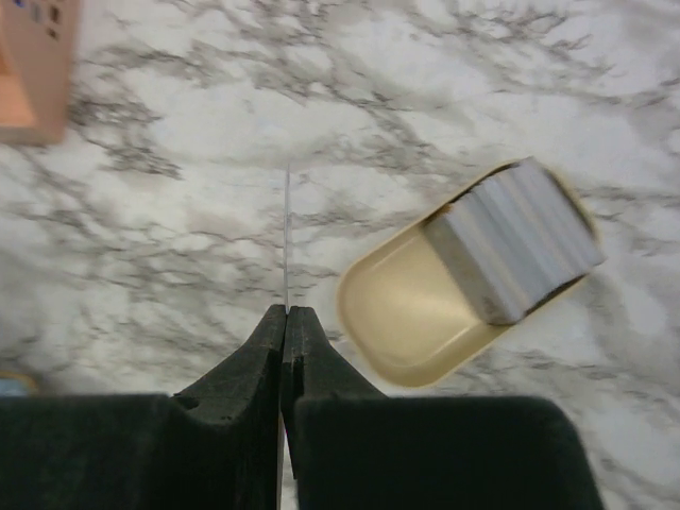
Query: What's the distance from my viewpoint to the tan stand seen at [395, 319]? In mm, please. No need to be exact. Don't use digits.
Result: three hundred sixty-two millimetres
Query: what is distance between point [101, 79] and the tan stand seen at [395, 319]
In mm, please. No need to be exact. Don't use digits.
Result: three hundred twenty-three millimetres
Query: Estimate how far point [668, 358] lies from point [329, 132] in the physical scene. In mm, please. No need to be exact. Don't use digits.
Result: three hundred seventeen millimetres
